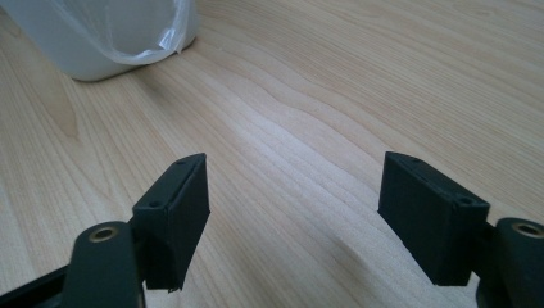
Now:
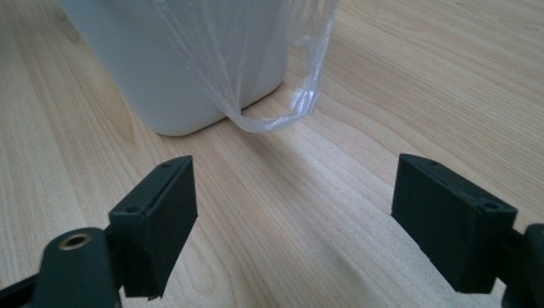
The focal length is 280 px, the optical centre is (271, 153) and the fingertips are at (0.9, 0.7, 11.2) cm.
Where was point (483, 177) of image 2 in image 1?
[434, 157]
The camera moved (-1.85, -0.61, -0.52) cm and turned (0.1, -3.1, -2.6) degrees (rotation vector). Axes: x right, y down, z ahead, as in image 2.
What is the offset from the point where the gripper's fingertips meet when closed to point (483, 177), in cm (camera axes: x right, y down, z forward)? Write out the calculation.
Match in image 1: (434, 157)
Lens distortion: small
Without the rotation = (434, 157) rotated by (-0.1, 3.1, 2.6) degrees = (455, 166)
Disparity in x = 455 - 483 = -28 px
Pixels from centre = 455 - 271 = 184 px
Depth = (focal length * move right - pixels from centre * move ahead) / disparity = (280 * (-1.85) - 184 * (-0.52)) / (-28) = (-518 - (-95.68)) / (-28) = -422.32 / (-28) = 15.1 cm
Right of the camera = (x - centre x) * depth / focal length = (483 - 271) * 15.1 / 280 = 11.4 cm
Down from the camera = (y - centre y) * depth / focal length = (177 - 153) * 15.1 / 280 = 1.3 cm
From the fingertips = (right, down, depth) - fingertips = (11.4, 1.3, 15.1) - (0.9, 0.7, 11.2) = (10.5, 0.6, 3.9) cm
Between the fingers? no
